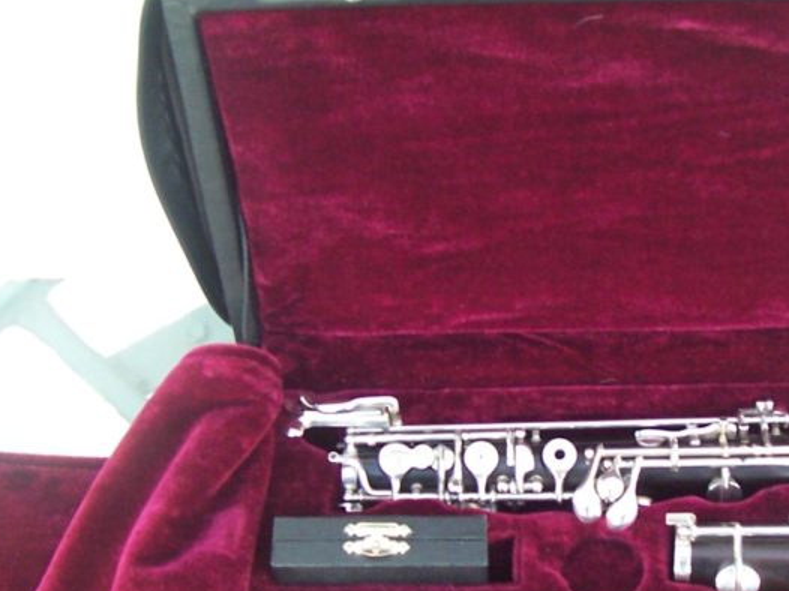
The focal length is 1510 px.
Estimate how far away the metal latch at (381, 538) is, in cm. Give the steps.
Opposite edges: (342, 546), (410, 546)
True size ≈ 2.6 cm
Apparent size = 410 - 342 = 68 px
Depth = focal length · true size / apparent size = 1510 · 2.6 / 68 = 57.7 cm
